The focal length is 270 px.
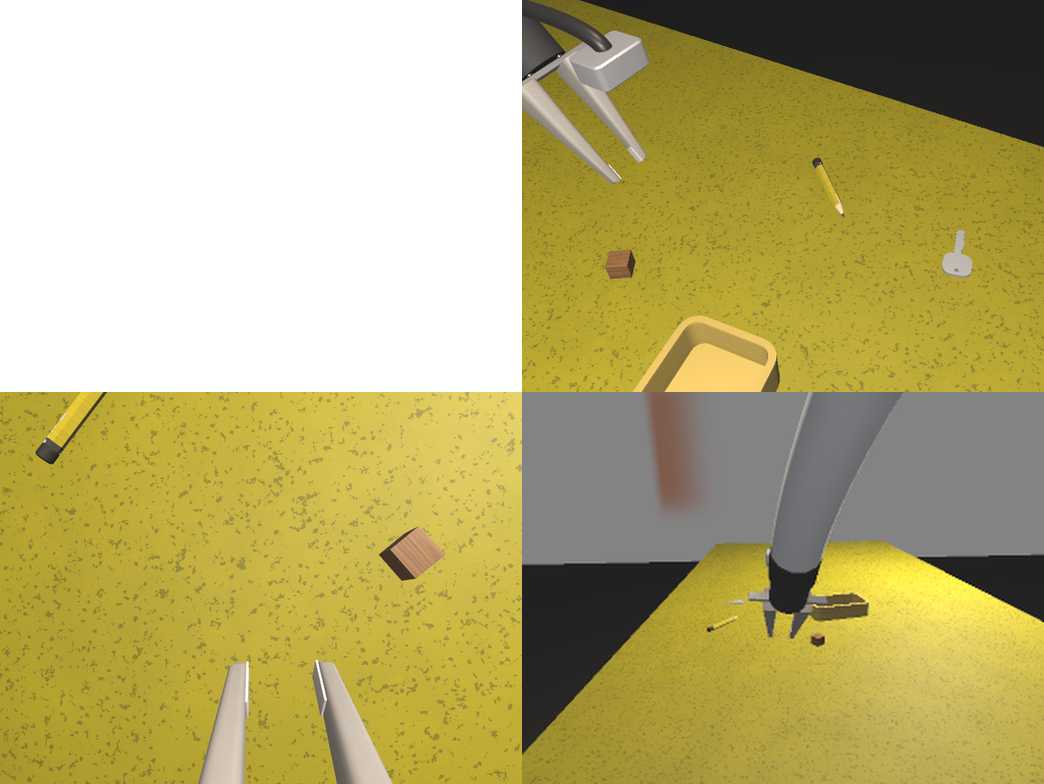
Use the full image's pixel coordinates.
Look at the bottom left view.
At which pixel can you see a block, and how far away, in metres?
[412, 554], 0.142 metres

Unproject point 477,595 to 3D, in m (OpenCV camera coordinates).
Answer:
(0.125, 0.004, 0.154)

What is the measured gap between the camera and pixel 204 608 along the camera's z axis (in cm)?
16.6

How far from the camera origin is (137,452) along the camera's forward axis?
173 mm

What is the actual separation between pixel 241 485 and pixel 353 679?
0.448 feet

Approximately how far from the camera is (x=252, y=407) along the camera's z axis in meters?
0.169

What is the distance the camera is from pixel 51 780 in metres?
0.170

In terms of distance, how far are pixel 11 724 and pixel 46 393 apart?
0.722 ft

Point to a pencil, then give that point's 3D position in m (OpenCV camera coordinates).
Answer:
[68,425], at (-0.122, -0.102, 0.169)

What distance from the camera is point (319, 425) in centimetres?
16.5

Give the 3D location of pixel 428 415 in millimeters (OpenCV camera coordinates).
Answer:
(101, -103, 160)

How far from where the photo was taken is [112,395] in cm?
17.6

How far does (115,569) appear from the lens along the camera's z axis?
0.563 ft

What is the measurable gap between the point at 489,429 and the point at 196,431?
6.97 inches

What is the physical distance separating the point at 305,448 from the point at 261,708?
6.35 inches

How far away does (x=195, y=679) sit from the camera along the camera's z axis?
0.165m
